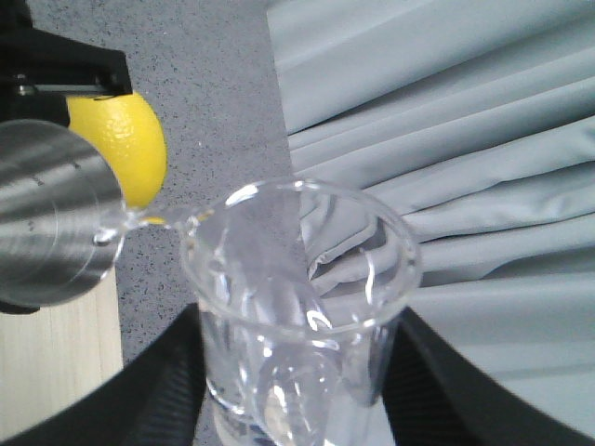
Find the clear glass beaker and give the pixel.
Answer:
(297, 308)

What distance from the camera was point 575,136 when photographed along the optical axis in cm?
45.8

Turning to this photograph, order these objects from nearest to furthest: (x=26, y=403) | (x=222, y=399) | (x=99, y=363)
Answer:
(x=222, y=399) < (x=26, y=403) < (x=99, y=363)

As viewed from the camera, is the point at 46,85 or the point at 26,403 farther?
the point at 26,403

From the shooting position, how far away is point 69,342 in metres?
0.273

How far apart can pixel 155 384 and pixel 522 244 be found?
475 millimetres

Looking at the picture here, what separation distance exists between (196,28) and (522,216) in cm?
39.8

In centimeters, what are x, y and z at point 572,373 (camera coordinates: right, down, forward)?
(29.1, 17.2, 49.3)

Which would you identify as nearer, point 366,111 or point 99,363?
point 99,363

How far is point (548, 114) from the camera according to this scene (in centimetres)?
48.0

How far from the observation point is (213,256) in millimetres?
110

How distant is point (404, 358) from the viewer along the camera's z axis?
9.6cm

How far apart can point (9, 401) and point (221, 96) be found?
14.18 inches

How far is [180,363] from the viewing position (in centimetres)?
8.7

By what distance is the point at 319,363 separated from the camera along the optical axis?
0.295 ft

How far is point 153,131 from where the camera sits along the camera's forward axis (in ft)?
0.917

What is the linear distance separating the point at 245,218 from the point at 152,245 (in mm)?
280

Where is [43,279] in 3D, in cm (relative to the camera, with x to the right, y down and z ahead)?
(-7.0, 1.8, 12.5)
